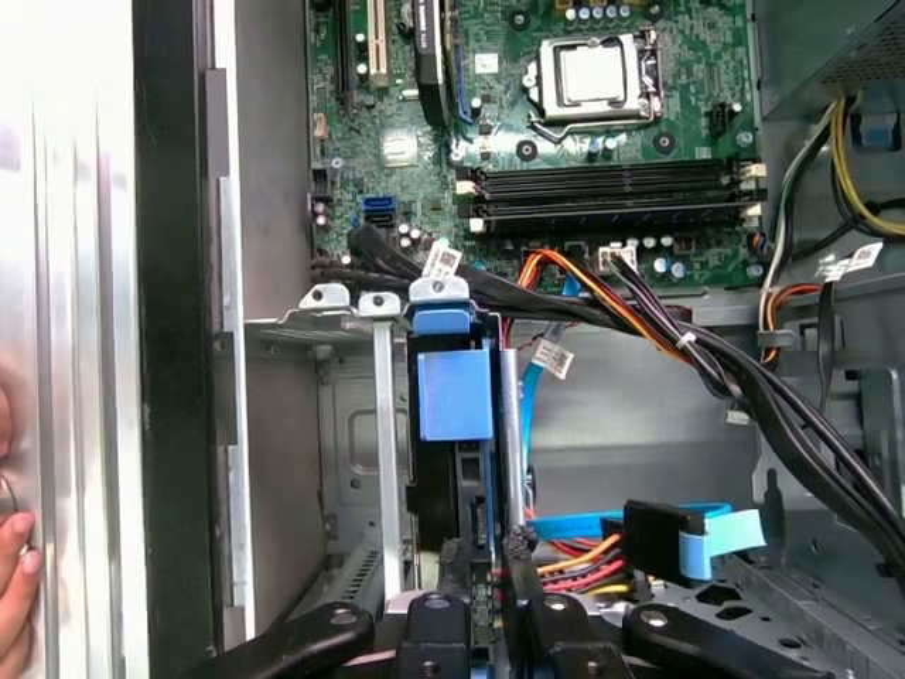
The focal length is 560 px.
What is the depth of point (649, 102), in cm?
30.2
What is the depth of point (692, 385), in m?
0.316
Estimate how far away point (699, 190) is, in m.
0.297
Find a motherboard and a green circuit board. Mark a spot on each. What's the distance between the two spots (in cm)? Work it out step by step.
Motherboard: pixel (586, 128), depth ≈ 30.5 cm
Green circuit board: pixel (702, 34), depth ≈ 30.5 cm
Difference across the image ≈ 8.3 cm
Depth difference = 30.5 - 30.5 = 0.0 cm
Straight-line distance = √(difference across the image² + depth difference²) = √(8.3² + 0.0²) = 8.3 cm
